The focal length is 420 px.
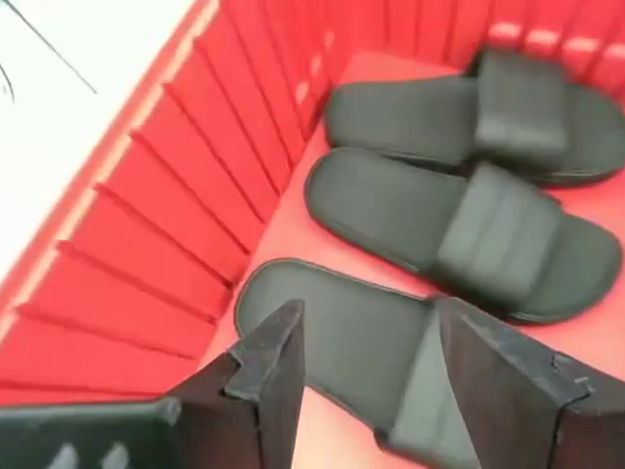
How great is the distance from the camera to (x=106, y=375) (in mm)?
260

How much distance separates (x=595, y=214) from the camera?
13.32 inches

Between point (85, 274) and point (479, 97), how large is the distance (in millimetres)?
297

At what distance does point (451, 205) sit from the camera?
12.60 inches

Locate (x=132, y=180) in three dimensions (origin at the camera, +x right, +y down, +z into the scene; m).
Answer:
(-0.096, -0.029, 0.230)

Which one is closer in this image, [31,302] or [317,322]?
[31,302]

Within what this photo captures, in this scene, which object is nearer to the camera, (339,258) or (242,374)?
(242,374)

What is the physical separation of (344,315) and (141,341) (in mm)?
141

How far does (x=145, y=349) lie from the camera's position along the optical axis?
288 mm

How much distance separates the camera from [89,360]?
0.798ft

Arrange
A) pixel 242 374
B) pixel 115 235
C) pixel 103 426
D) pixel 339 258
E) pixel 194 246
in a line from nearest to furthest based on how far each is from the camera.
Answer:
1. pixel 103 426
2. pixel 242 374
3. pixel 115 235
4. pixel 194 246
5. pixel 339 258

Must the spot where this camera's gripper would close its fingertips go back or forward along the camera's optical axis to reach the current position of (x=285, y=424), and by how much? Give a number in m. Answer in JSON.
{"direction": "back", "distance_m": 0.030}

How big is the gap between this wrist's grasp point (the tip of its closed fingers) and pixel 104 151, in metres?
0.163

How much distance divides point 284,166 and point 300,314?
0.296 m

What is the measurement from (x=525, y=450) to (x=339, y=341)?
0.247m

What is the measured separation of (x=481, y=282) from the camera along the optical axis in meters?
0.284

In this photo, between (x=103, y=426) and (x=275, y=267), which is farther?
(x=275, y=267)

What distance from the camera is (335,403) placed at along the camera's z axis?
30.2 centimetres

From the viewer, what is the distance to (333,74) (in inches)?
15.78

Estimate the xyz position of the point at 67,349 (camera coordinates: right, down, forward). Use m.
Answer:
(-0.129, 0.061, 0.226)

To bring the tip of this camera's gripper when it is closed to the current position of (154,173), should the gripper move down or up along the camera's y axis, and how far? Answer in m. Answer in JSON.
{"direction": "up", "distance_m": 0.055}

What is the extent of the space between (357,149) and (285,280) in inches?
5.12

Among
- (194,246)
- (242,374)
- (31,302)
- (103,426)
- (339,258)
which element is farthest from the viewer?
(339,258)

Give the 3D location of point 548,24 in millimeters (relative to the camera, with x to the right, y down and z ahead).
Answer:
(177, -157, 304)

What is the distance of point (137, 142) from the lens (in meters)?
0.224

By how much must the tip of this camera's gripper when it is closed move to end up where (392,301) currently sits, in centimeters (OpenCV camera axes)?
(4.4, 3.0, 20.2)

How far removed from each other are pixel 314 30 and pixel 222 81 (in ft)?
0.400
